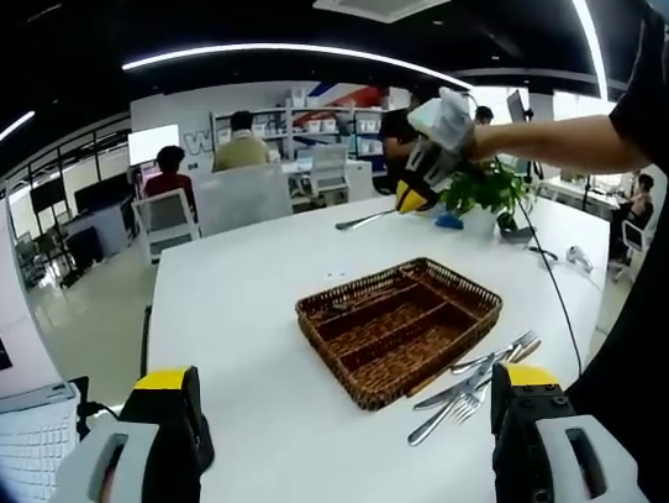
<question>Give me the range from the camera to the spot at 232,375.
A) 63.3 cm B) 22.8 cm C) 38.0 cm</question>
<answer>C) 38.0 cm</answer>
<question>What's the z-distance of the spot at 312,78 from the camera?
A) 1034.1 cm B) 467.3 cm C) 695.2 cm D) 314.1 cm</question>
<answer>B) 467.3 cm</answer>
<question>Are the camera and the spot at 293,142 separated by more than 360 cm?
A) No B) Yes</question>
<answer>B) Yes</answer>
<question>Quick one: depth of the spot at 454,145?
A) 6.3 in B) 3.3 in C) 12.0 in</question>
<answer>C) 12.0 in</answer>
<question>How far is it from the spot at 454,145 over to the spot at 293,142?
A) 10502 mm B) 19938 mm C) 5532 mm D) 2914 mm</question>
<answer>C) 5532 mm</answer>
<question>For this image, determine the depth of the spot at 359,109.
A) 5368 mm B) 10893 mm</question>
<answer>A) 5368 mm</answer>
